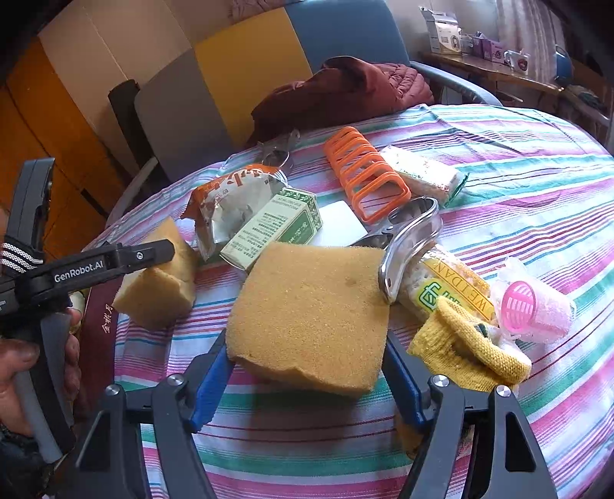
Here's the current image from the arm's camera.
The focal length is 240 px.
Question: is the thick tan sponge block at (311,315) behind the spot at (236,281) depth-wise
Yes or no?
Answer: no

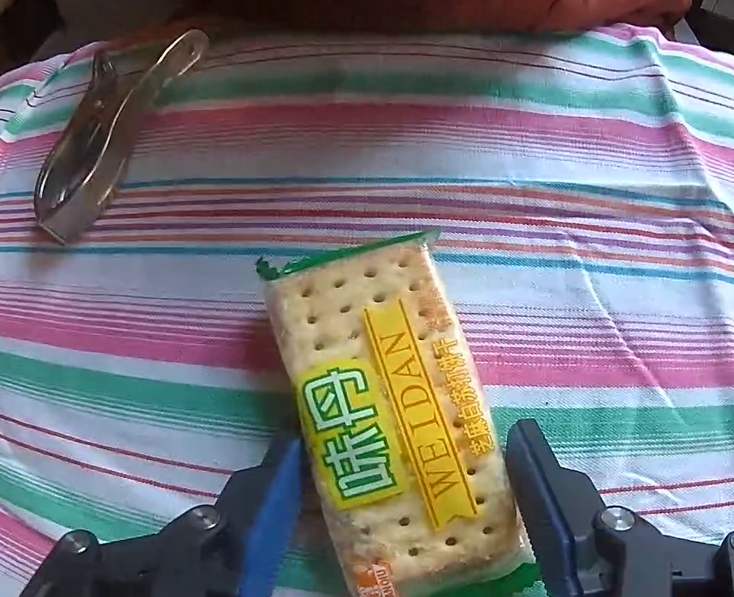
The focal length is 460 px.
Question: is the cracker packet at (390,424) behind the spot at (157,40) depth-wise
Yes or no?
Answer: no

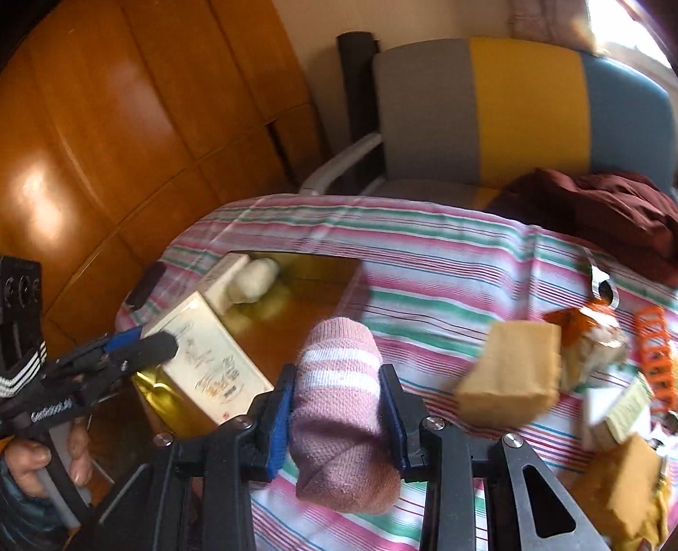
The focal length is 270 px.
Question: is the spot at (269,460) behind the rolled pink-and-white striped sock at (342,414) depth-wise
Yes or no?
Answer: no

